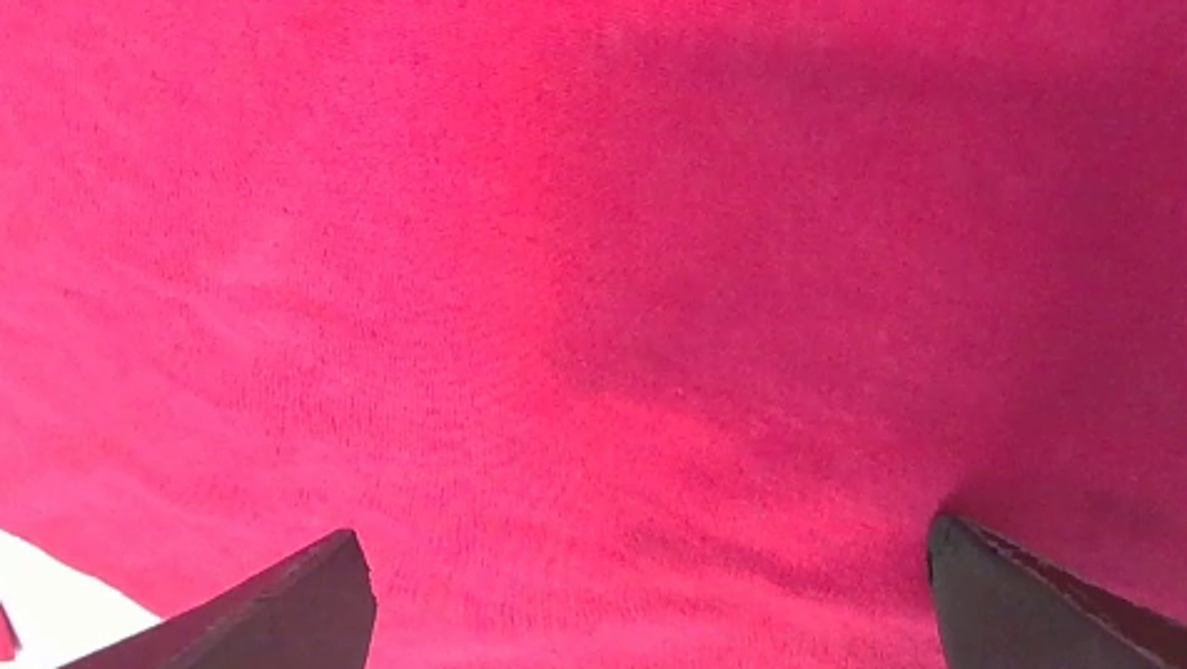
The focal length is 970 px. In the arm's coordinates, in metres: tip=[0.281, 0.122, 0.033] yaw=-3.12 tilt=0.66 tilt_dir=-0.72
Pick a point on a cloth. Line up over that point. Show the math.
Cloth: at (617, 215)
Where the gripper would land: (712, 489)
Error right in the picture ≈ -0.017 m
Error up in the picture ≈ 0.044 m
Picture right, in the arm's axes = (cos(yaw), sin(yaw)) = (cos(-3.12), sin(-3.12)) = (-1.000, -0.022)
Picture up, in the arm's axes = (-sin(yaw), cos(yaw)) = (0.022, -1.000)
Move = error right × picture right + error up × picture up = -0.017 × (-1.000, -0.022) + 0.044 × (0.022, -1.000) = (0.018, -0.044) m
New position = tip + move = (0.281, 0.122) + (0.018, -0.044) = (0.299, 0.078) m
Distance to move = √(0.018² + (-0.044)²) = 0.048 m
Already lined up (within 0.02 m)? 0.048 ≥ 0.02, so no
